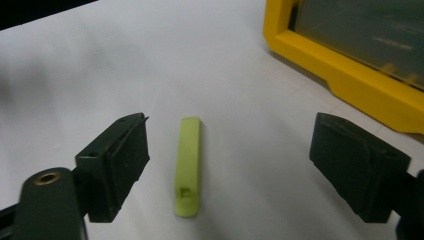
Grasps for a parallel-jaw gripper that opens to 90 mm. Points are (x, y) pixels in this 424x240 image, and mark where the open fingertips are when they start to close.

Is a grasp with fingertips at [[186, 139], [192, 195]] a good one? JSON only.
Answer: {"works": false, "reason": "too_narrow"}

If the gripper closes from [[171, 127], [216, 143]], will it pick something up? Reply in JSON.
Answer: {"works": true}

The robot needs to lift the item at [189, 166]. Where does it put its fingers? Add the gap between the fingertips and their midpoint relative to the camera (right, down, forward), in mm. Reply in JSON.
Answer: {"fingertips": [[162, 163], [217, 162]], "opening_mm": 35, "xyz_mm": [-14, 28, 139]}

